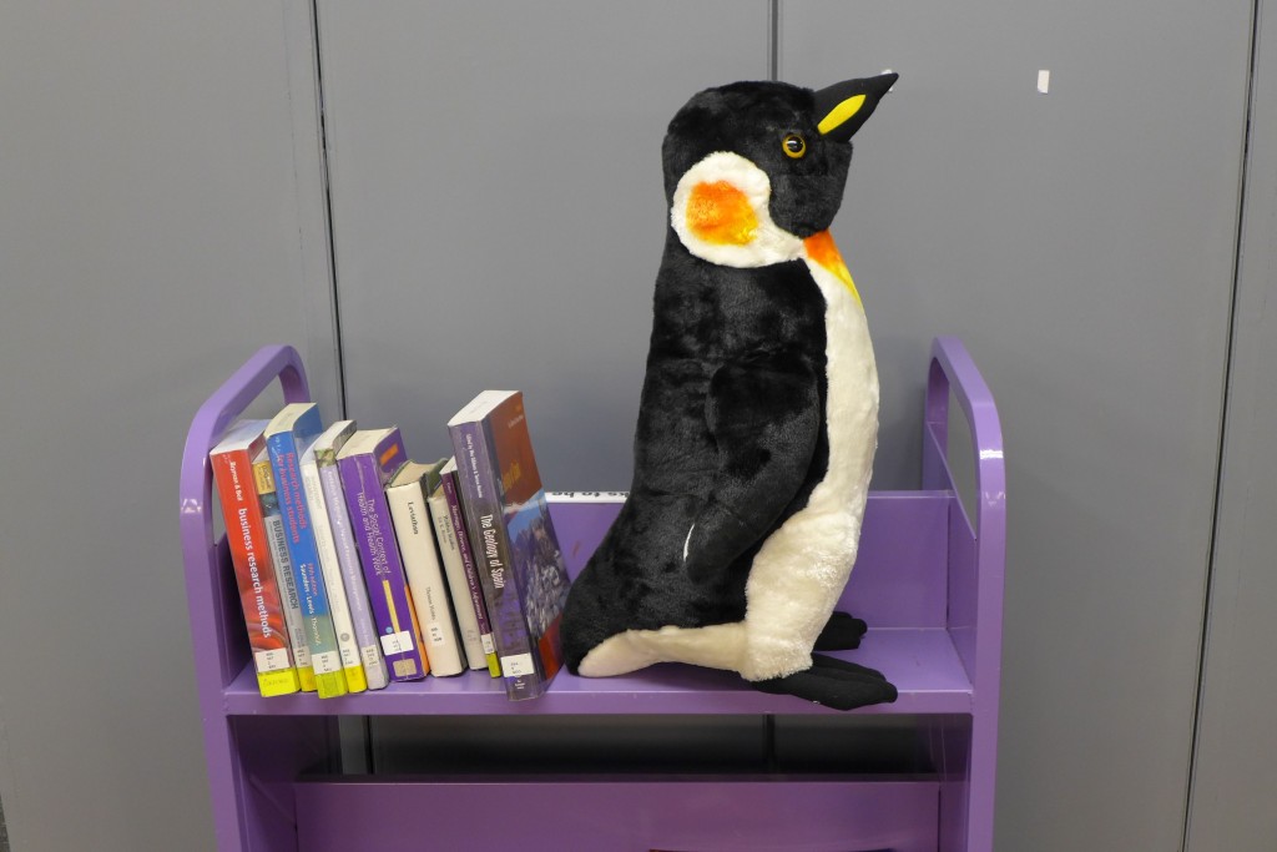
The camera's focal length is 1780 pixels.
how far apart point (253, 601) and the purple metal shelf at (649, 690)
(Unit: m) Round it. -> 0.4
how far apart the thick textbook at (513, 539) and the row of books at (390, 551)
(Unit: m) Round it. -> 0.1
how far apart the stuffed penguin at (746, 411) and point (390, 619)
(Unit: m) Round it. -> 0.4
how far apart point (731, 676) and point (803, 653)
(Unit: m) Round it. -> 0.1
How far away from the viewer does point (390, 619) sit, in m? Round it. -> 1.6
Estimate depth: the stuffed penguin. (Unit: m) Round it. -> 1.4
